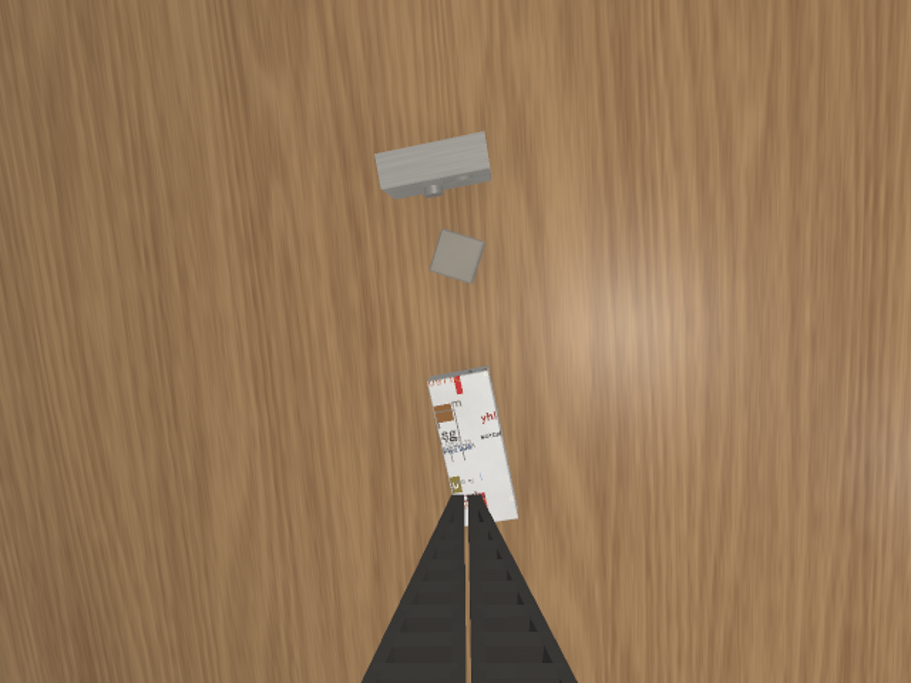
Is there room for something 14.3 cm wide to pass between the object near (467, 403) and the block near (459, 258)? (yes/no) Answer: no
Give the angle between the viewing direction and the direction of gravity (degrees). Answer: 10 deg
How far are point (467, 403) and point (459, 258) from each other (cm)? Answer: 11.9 cm
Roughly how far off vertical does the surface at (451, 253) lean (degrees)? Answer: 90 deg
